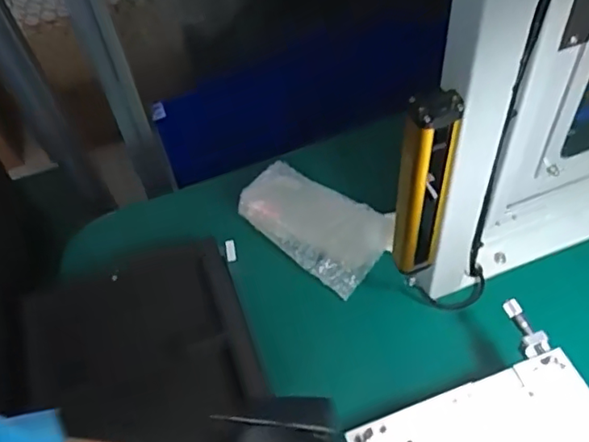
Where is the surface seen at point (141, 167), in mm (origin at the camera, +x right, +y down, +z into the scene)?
(-281, -99, 1082)

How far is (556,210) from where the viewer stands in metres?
0.657

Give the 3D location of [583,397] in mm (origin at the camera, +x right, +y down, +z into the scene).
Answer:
(234, 143, 475)

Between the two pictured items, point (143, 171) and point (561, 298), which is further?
point (143, 171)

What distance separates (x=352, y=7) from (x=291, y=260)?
691mm

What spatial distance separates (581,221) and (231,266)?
41.7 centimetres

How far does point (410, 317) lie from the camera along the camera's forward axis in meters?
0.654

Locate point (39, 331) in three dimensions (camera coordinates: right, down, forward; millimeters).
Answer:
(-272, 117, 626)

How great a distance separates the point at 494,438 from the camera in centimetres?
46.3

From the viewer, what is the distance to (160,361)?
633 millimetres

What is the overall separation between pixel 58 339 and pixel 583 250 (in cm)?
58.5

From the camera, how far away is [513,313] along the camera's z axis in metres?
0.521

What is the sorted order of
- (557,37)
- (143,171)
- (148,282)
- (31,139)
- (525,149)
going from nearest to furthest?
(557,37)
(525,149)
(148,282)
(143,171)
(31,139)

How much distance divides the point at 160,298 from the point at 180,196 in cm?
17.0

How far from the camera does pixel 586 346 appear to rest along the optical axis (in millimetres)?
609

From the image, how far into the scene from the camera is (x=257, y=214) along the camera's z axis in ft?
2.398

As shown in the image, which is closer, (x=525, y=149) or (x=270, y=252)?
(x=525, y=149)

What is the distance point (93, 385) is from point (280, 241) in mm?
258

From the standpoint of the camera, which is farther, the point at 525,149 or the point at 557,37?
the point at 525,149

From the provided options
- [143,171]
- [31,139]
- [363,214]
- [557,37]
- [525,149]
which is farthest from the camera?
[31,139]

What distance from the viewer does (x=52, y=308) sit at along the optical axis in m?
0.623

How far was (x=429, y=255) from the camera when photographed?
1.722ft

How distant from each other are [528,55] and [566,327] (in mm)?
325
